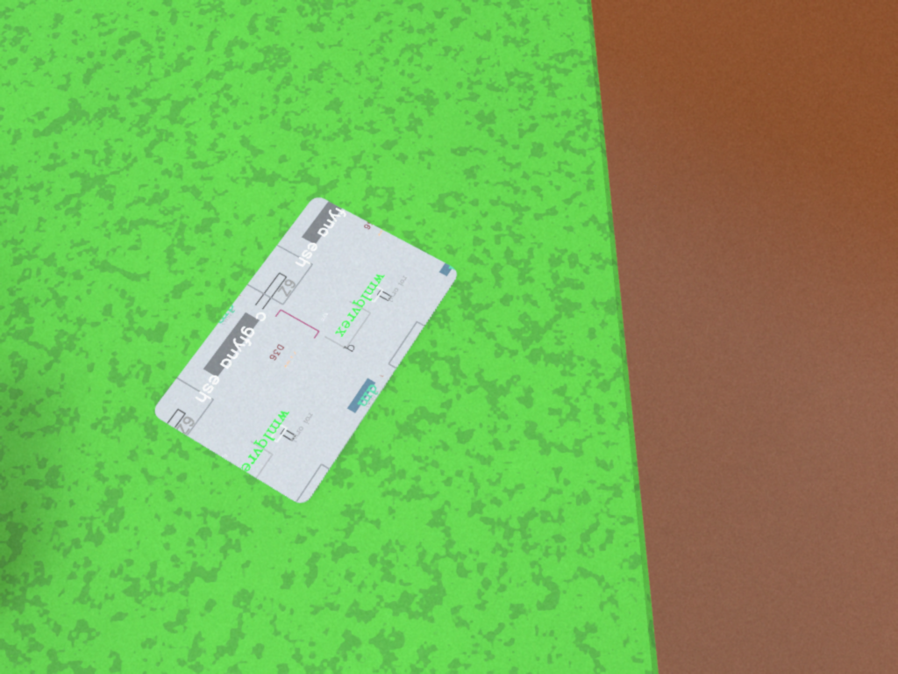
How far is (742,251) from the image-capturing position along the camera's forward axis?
1.233 meters

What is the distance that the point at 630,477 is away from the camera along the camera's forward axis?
28.2 centimetres

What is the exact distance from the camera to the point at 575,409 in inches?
11.42

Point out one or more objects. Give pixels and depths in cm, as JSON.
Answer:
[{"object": "card", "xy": [307, 348], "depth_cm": 29.7}]

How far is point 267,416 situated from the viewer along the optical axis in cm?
28.9

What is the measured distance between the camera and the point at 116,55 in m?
0.342

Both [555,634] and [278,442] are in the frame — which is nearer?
[555,634]

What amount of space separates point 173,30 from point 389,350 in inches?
5.70

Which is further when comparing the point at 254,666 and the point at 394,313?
the point at 394,313

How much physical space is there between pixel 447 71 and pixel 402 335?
0.099m

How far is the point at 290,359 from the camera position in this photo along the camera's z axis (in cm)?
29.6

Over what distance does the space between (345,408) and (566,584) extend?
0.080 meters

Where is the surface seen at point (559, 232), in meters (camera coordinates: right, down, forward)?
(0.035, -0.033, 0.314)

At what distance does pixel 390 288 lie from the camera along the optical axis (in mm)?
305

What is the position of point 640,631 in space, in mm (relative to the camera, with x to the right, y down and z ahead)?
(51, 78, 265)

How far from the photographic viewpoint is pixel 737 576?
3.527 ft

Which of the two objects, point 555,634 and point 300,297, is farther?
point 300,297

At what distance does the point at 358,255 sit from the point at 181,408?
0.071 m
